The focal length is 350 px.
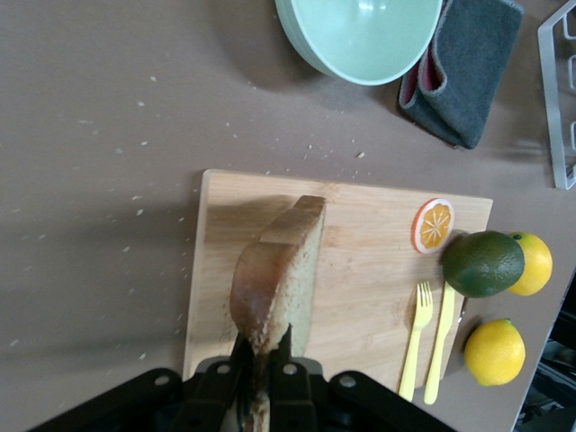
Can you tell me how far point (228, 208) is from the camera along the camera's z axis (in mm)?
245

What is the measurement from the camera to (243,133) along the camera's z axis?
251 mm

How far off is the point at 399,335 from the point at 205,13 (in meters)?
0.343

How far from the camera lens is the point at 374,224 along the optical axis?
0.314 meters

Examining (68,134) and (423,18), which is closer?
(68,134)

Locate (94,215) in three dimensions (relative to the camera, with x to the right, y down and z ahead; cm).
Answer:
(-12.4, -0.1, 21.8)

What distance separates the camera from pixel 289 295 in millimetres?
152

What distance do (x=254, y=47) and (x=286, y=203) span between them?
112 millimetres

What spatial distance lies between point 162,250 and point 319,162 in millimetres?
139

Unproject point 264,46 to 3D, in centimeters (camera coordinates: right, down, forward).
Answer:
(-1.8, -11.9, 24.1)

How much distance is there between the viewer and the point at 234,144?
0.818ft

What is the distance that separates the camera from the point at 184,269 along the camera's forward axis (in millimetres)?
255

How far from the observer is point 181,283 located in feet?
0.842

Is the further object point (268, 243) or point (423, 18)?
point (423, 18)

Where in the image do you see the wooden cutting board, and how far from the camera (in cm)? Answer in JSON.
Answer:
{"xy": [378, 297], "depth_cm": 34.1}

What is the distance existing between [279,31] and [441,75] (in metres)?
0.132

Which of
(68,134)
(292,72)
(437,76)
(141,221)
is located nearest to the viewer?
(68,134)

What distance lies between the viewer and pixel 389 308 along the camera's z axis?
35.2 centimetres
